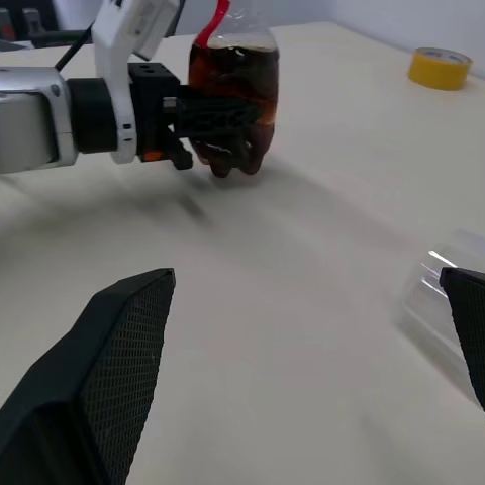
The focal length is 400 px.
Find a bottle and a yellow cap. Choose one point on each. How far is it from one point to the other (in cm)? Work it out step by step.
Bottle: at (235, 55), depth ≈ 27.4 cm
Yellow cap: at (438, 68), depth ≈ 56.1 cm
Offset across the image ≈ 28.9 cm
Depth offset = 56.1 − 27.4 = 28.7 cm
Straight-line distance = √(offset across the image² + depth offset²) = √(28.9² + 28.7²) = 40.7 cm
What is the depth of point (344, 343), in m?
0.23
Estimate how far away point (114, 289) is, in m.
0.08
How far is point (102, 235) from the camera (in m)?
0.28
